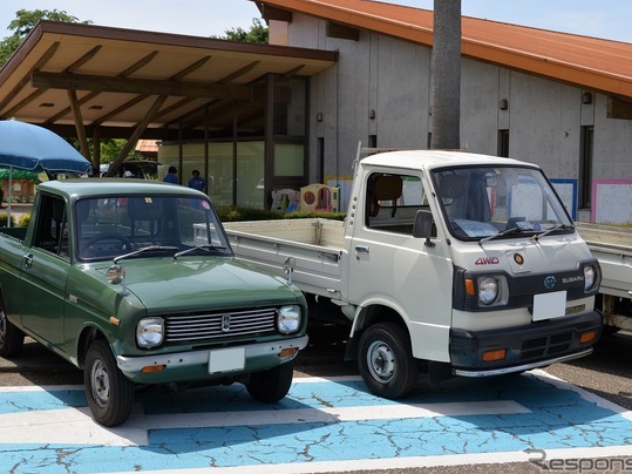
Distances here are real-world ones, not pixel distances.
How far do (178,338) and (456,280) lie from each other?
7.19ft

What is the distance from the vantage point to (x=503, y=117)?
17.7 meters

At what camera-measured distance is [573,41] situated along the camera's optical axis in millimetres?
22283

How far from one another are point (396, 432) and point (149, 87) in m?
17.9

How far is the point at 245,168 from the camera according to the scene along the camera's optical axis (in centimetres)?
2472

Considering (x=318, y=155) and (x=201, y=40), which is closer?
(x=201, y=40)

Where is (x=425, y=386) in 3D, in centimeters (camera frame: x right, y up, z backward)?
(101, -138, -766)

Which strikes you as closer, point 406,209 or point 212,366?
point 212,366

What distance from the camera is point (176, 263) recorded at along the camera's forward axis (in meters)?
6.65

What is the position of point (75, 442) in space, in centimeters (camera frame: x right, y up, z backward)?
(-169, -145, -577)

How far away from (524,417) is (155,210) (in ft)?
11.5

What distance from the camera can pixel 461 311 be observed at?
21.1ft

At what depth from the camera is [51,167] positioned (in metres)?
11.2

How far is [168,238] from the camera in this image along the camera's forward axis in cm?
701

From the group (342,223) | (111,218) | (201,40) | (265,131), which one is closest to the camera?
(111,218)

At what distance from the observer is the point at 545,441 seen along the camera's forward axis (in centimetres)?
608

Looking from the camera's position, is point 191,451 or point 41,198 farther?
point 41,198

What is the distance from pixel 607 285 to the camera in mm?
7991

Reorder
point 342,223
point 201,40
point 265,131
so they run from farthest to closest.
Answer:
1. point 265,131
2. point 201,40
3. point 342,223

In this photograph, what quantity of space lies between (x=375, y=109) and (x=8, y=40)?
39520mm

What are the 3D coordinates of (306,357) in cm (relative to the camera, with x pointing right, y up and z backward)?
(-10, -125, -857)

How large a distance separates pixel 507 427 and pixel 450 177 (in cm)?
209

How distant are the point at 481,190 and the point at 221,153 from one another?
19728mm
